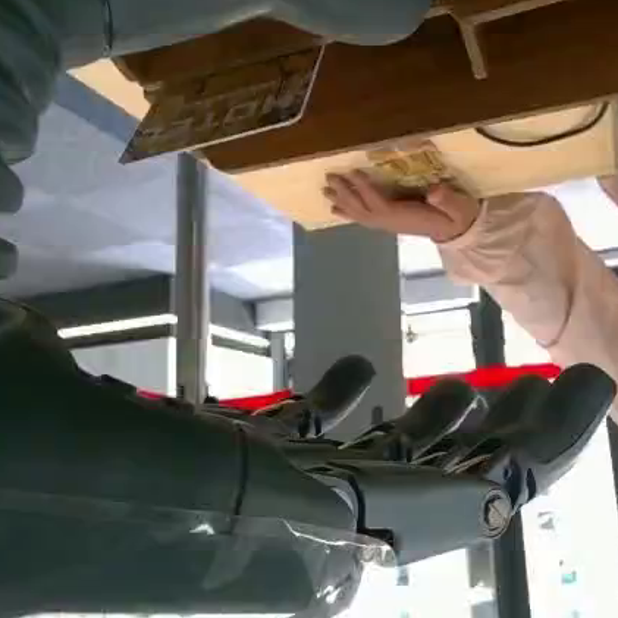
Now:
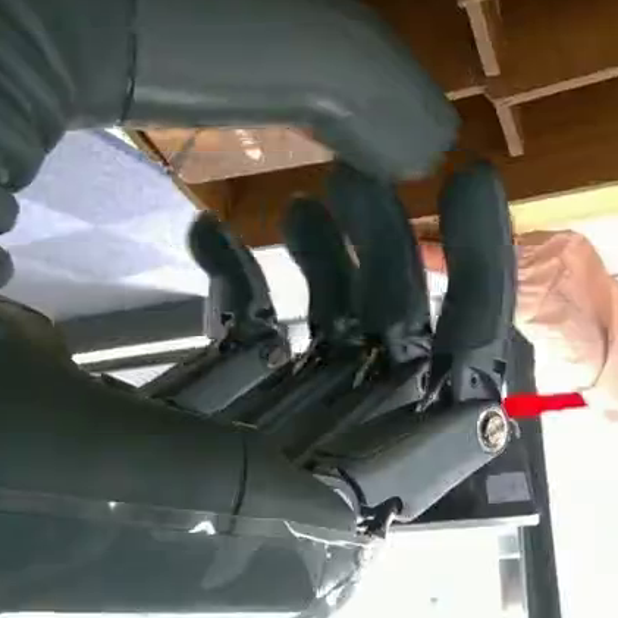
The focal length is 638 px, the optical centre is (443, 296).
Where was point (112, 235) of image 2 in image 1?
[73, 209]
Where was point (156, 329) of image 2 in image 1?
[120, 307]
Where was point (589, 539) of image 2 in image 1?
[555, 512]
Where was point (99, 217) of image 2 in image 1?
[59, 191]
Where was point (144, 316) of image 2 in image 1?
[107, 293]
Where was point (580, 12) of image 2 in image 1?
out of view
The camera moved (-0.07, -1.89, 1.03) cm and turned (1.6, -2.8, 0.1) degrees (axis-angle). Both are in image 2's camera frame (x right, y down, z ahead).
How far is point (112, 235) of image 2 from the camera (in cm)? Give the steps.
In image 1: (73, 209)
Lens distortion: small
Without the rotation = (73, 209) rotated by (-1.6, 2.8, -0.1) degrees = (115, 230)
Disparity in y = 230 - 235 = -5 px, too small to triangulate
Estimated depth ≈ 222.9 cm
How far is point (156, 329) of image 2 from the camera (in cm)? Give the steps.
In image 1: (120, 307)
Lens distortion: small
Without the rotation = (120, 307) rotated by (-1.6, 2.8, -0.1) degrees = (158, 325)
Disparity in y = 325 - 329 = -4 px, too small to triangulate
Estimated depth ≈ 296.9 cm
